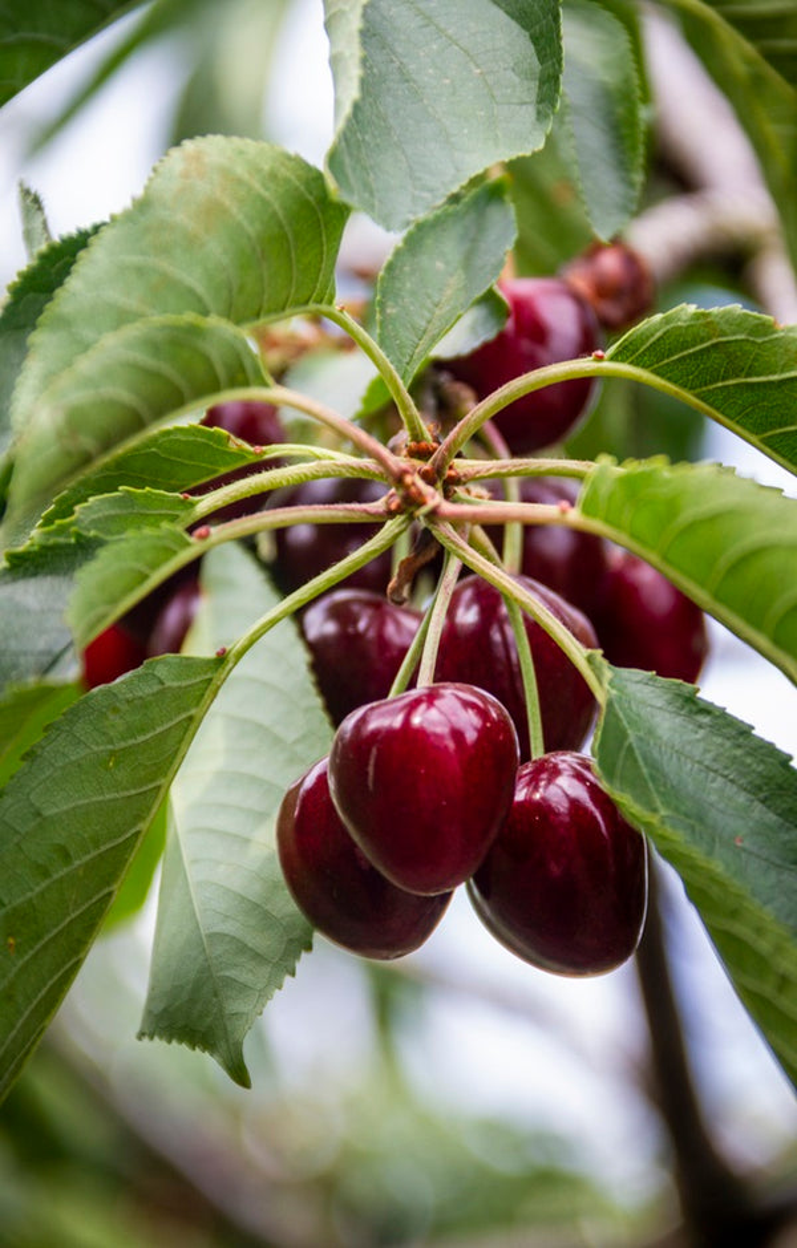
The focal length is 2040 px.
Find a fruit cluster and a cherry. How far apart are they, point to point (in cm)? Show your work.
Fruit cluster: pixel (477, 684), depth ≈ 26.1 cm
Cherry: pixel (565, 871), depth ≈ 23.6 cm
Difference across the image ≈ 2.3 cm
Depth difference = 26.1 - 23.6 = 2.5 cm
Straight-line distance = √(difference across the image² + depth difference²) = √(2.3² + 2.5²) = 3.4 cm
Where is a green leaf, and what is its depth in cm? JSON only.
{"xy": [233, 833], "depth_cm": 27.0}
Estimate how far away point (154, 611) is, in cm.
30.4
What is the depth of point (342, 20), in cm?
23.2
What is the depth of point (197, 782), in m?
0.277
